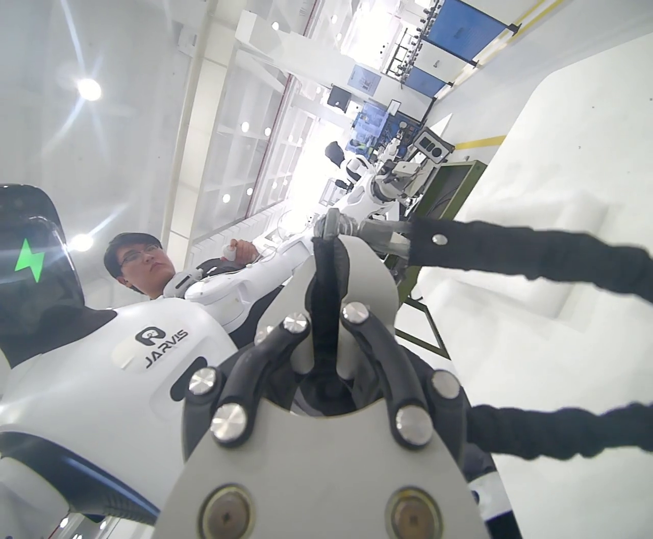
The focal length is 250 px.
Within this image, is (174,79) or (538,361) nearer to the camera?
(538,361)

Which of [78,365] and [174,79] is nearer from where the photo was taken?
[78,365]

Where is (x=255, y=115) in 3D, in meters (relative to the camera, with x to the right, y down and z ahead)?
(-1.620, -3.411, 5.694)

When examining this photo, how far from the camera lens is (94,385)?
256mm

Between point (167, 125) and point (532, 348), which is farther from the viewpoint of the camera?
point (167, 125)

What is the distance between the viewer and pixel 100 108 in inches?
126.36

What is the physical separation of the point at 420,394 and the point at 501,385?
362 millimetres

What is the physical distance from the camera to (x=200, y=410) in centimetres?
6.4

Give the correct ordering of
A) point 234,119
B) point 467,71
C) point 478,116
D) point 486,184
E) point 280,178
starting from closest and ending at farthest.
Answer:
1. point 486,184
2. point 478,116
3. point 467,71
4. point 234,119
5. point 280,178

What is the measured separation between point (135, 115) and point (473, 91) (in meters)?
5.345

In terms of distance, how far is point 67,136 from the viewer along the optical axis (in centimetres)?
296.5

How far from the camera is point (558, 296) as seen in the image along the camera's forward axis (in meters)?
0.284

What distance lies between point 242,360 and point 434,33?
17.157ft

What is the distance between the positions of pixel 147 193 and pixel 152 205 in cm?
28.2

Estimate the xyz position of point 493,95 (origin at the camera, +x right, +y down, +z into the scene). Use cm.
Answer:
(206.3, -201.2, 284.3)

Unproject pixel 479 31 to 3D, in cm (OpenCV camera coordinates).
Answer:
(214.4, -316.1, 311.5)

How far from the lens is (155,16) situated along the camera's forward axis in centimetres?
324.6

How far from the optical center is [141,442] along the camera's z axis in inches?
9.65

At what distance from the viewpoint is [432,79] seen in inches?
181.50

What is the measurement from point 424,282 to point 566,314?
0.392m

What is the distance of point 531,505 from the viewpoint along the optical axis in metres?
0.214

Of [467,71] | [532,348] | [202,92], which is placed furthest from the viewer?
[202,92]

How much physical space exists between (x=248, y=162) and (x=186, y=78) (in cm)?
219.7
